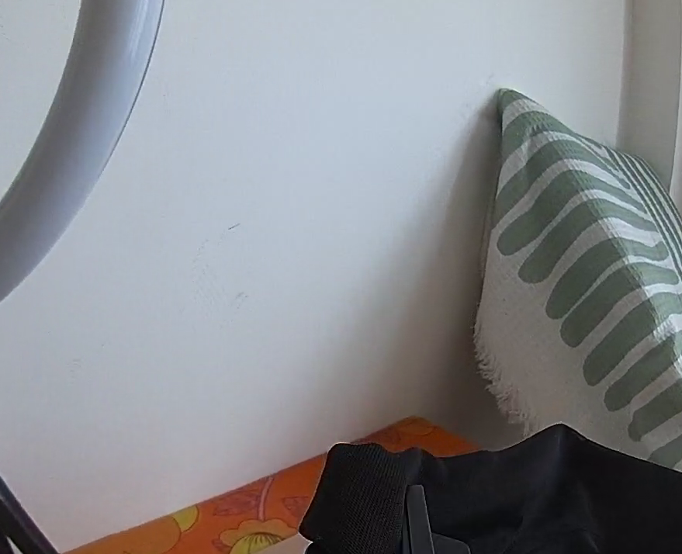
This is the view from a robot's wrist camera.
Checking: how far is the spot at (x=536, y=65) from my camera right now in centimetres? Round it. Answer in JSON. -> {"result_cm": 59}
does the spot at (x=356, y=135) exceed 20 cm in distance from the camera
Answer in JSON. -> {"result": true}
Let me know the depth of the spot at (x=659, y=173). (Unit: centimetres) Round it. Answer in JSON. -> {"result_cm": 83}
How far does the spot at (x=536, y=65) sit from the spot at (x=299, y=285) in centimetres? Round it. Answer in JSON. -> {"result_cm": 47}
What's the z-distance of the spot at (x=658, y=338) from the camera in centimetres? Round it. Answer in JSON. -> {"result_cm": 41}
What depth does the camera see the spot at (x=299, y=285) at in centimetres? Round it. Answer in JSON. -> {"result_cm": 41}
Need to know how much deeper the spot at (x=542, y=90) is than the spot at (x=236, y=362). (Unit: centimetres) Round it. Answer in JSON. -> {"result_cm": 23}
What is the direct line distance between the spot at (x=658, y=338) and the spot at (x=542, y=90) in centimetres? Round it. Answer in JSON. -> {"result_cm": 39}
